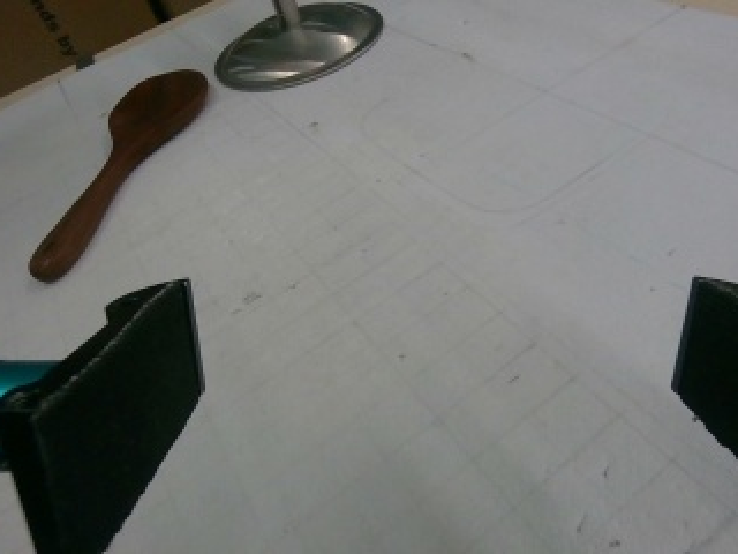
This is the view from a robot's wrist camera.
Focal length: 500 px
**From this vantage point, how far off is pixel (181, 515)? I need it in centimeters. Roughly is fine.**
18

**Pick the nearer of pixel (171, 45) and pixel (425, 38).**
pixel (425, 38)

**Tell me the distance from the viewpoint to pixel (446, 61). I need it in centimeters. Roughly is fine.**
35

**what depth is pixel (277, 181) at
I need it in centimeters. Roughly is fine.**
30

